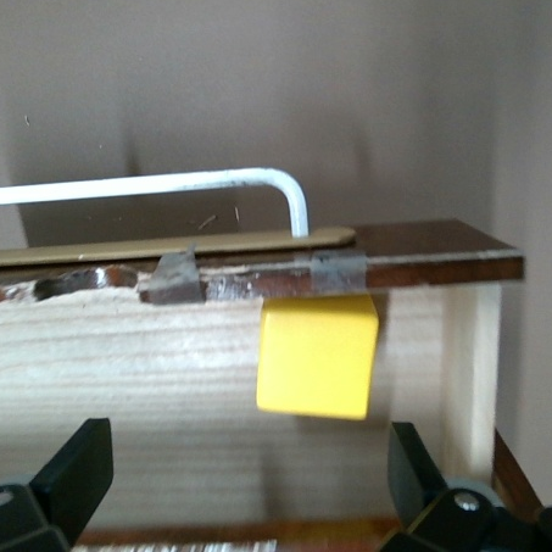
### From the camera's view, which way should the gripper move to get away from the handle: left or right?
Right

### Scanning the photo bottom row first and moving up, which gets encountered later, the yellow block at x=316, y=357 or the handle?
The handle

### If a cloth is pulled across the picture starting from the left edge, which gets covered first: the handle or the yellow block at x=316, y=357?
The handle

